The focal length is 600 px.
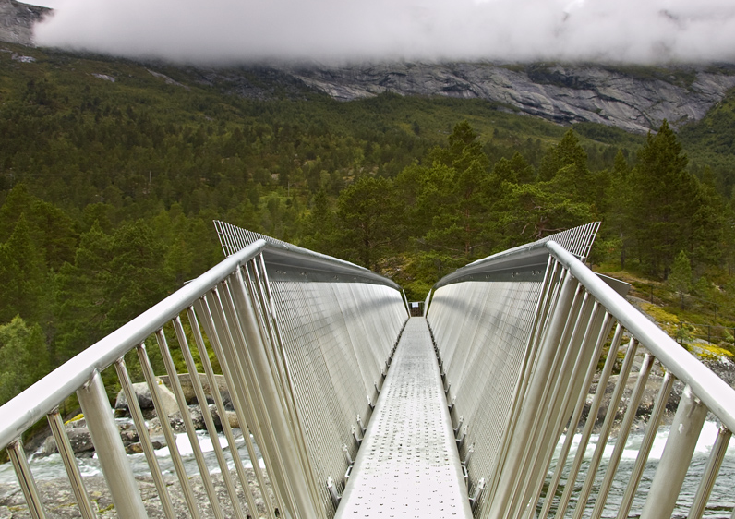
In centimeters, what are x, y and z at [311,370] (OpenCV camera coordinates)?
(-38, 75, 402)

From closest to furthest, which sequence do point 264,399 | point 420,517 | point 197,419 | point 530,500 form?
point 530,500
point 264,399
point 420,517
point 197,419

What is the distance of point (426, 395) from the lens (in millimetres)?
6938

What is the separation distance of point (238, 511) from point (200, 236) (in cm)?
5091

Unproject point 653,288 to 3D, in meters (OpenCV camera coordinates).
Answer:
(18.30, 1.86, 37.43)

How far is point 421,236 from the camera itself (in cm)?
4330

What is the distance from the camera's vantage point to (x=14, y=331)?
33.9 meters

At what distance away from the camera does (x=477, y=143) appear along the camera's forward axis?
176 feet

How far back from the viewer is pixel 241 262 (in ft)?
9.46

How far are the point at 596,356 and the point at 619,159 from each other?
57.6 metres

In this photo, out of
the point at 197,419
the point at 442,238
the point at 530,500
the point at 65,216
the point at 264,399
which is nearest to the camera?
the point at 530,500

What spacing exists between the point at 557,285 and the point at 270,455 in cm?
159

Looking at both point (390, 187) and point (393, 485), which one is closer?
point (393, 485)

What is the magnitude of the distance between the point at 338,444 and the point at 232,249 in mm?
1682

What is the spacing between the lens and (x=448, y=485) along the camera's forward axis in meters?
4.00

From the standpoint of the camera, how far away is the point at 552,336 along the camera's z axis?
266cm

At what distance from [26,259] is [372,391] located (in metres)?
45.1

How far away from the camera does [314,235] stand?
47022 millimetres

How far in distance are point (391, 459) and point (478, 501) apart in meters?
1.08

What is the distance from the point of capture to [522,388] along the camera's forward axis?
3.11m

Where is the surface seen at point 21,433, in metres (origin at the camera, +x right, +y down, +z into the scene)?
(-0.54, 0.27, 0.94)

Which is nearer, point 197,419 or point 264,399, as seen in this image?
point 264,399

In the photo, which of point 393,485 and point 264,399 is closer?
point 264,399
